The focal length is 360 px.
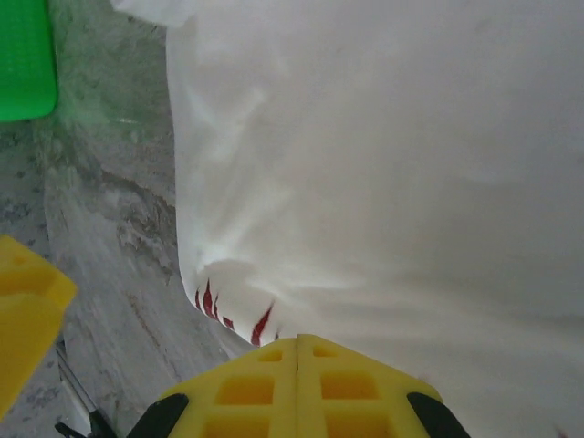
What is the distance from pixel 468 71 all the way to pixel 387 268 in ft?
0.210

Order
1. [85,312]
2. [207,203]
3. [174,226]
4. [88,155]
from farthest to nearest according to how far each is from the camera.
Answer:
[85,312]
[88,155]
[174,226]
[207,203]

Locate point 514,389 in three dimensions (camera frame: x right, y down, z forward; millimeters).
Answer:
(65, 50, 104)

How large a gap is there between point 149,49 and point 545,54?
23.0cm

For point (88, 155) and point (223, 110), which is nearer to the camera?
point (223, 110)

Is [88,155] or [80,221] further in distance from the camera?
[80,221]

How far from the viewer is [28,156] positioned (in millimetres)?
577

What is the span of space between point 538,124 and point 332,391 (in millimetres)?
82

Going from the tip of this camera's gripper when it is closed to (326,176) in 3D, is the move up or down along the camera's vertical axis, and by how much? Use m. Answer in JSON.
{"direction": "up", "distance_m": 0.051}

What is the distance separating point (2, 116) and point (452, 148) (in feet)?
1.445

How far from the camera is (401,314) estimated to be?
0.120m

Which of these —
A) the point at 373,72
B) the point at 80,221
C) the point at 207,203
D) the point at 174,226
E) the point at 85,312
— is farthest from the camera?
the point at 85,312

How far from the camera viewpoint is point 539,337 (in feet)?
0.325

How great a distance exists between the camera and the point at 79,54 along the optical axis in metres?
0.330

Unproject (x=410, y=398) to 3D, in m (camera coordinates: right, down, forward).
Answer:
(0.020, 0.031, 0.061)

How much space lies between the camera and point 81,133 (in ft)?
1.180

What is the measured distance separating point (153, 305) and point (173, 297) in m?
0.042

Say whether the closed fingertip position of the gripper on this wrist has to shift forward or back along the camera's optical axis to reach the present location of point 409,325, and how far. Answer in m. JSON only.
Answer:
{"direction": "forward", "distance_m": 0.026}

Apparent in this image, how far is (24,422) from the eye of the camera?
62.4 centimetres

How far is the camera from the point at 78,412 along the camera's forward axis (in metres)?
0.574

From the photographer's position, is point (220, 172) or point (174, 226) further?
point (174, 226)

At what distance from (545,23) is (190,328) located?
0.823 ft

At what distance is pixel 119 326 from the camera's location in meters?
0.369

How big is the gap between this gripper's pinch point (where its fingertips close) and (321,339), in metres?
0.010

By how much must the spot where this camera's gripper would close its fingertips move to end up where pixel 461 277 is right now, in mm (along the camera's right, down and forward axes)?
(50, -18, 14)

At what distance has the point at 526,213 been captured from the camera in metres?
0.094

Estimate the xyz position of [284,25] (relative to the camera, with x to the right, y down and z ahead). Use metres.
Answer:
(-0.003, -0.074, 0.134)
